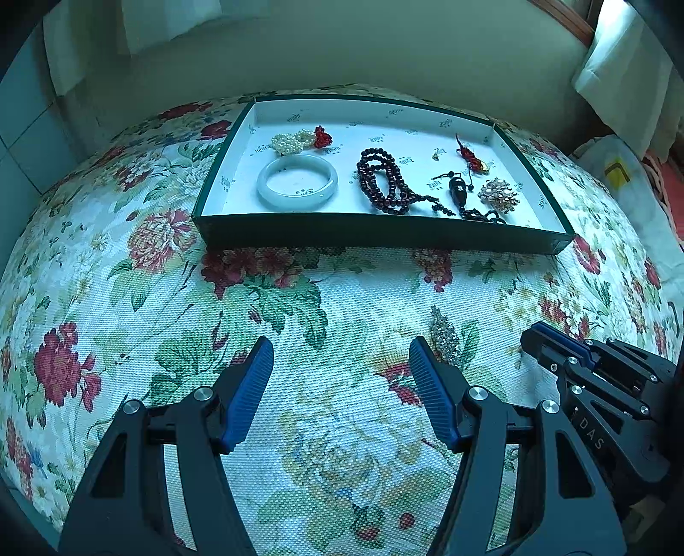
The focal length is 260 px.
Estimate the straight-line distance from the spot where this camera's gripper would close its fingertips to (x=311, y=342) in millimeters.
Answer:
27

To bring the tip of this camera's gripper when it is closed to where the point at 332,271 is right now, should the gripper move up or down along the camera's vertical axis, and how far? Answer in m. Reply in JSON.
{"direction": "up", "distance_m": 0.038}

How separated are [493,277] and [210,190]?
9.02 inches

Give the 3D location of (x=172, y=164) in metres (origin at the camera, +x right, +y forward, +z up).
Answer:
(-0.190, 0.233, 0.127)

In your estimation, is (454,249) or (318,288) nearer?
(318,288)

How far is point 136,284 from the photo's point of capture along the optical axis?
0.515ft

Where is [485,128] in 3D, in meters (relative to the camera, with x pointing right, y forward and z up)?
(0.204, 0.289, 0.209)

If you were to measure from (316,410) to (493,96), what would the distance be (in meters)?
0.71

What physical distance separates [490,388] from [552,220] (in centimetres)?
19.4

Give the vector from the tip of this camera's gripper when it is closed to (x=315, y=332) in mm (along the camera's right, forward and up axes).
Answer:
(-15, 23, 1)

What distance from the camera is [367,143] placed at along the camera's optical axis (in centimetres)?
26.1

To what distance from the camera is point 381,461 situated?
0.384 feet

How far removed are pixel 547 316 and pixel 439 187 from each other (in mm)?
156

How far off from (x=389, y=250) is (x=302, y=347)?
0.304ft

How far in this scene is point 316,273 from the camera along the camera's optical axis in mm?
175

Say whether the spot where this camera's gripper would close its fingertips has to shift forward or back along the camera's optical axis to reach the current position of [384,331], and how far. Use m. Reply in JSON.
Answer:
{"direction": "forward", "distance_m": 0.027}

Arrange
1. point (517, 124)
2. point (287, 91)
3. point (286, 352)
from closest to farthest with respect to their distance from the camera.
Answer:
point (286, 352)
point (287, 91)
point (517, 124)

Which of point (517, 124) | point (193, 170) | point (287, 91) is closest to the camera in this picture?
point (193, 170)

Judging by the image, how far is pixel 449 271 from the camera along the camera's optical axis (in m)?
0.18

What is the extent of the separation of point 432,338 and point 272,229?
0.406 ft

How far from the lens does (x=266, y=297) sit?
0.16 metres

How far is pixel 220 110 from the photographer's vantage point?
0.34 m

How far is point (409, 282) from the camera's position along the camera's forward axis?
177 millimetres

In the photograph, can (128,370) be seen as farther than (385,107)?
No

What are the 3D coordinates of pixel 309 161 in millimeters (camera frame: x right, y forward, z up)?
(-30, 226, 106)

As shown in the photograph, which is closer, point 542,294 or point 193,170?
point 542,294

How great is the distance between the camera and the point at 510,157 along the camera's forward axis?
26.3 centimetres
